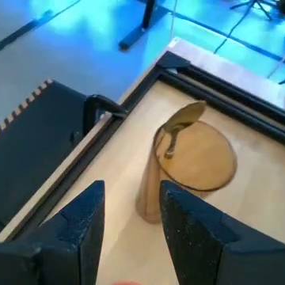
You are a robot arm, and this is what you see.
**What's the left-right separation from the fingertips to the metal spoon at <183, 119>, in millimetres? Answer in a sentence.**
In the left-right direction, the metal spoon at <183, 119> is displaced from the claw by 72 millimetres to the right.

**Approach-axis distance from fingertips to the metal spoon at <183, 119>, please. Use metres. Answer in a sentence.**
Projected onto the approach axis, the distance from the fingertips to the metal spoon at <183, 119> comes to 0.178 metres.

